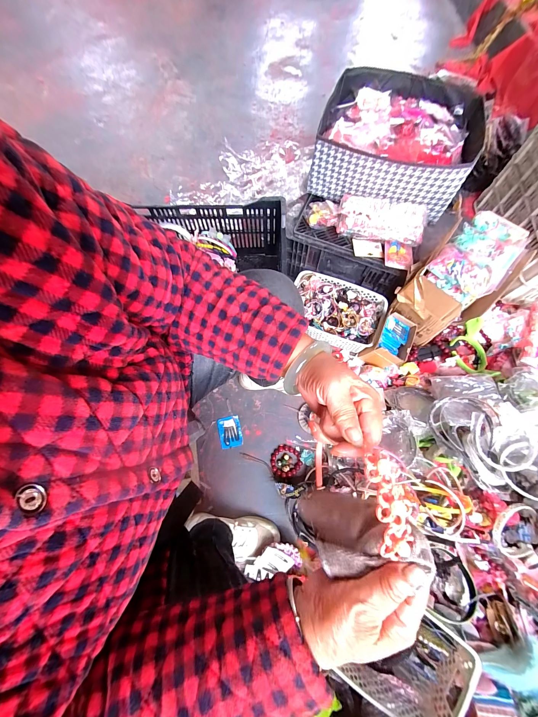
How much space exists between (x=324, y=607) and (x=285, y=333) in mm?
239

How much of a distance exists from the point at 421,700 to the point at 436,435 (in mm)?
547

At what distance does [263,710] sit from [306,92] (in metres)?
2.055

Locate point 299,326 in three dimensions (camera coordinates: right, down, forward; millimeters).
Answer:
(34, -36, 290)

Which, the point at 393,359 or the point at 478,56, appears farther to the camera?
the point at 478,56

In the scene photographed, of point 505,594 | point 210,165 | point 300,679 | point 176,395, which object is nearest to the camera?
point 300,679

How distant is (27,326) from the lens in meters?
0.149

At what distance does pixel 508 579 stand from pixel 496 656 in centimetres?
15.1

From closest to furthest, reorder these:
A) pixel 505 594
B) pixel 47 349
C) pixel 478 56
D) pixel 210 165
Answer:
1. pixel 47 349
2. pixel 505 594
3. pixel 210 165
4. pixel 478 56

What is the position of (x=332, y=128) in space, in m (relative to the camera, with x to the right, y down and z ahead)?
(0.176, -0.642, 0.719)

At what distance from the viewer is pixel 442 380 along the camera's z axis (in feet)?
2.415

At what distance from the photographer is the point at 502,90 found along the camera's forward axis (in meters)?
1.344

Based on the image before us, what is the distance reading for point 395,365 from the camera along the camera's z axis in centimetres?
80.0

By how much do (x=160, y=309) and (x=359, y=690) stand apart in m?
0.839

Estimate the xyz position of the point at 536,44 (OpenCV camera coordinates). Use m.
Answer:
(1.193, -1.402, 1.151)

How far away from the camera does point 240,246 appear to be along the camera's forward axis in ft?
3.138

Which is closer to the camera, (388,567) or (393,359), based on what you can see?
(388,567)

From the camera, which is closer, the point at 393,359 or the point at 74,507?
the point at 74,507

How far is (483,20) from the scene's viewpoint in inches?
53.71

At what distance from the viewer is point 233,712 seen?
0.602 ft

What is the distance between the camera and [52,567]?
15.7 cm

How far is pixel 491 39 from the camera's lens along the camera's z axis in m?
1.255

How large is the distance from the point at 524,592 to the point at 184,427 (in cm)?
87.1
